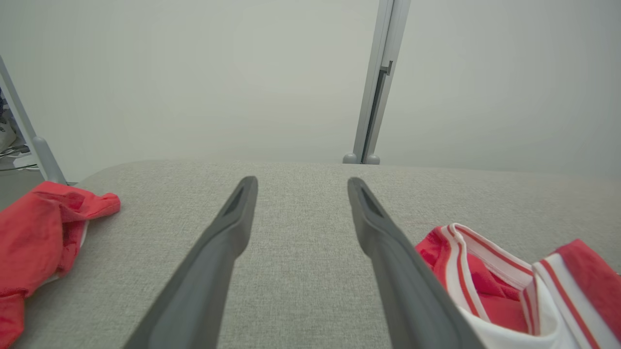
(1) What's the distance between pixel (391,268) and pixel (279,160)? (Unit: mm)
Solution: Roughly 682mm in a straight line.
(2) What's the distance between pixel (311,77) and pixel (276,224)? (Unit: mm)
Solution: Roughly 454mm in a straight line.
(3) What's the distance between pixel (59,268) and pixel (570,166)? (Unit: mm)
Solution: Roughly 1172mm in a straight line.
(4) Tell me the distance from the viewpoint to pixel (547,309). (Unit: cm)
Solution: About 12.9cm.
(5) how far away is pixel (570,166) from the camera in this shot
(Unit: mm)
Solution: I'd estimate 721mm.
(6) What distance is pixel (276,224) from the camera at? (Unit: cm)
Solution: I'd say 26.5cm.
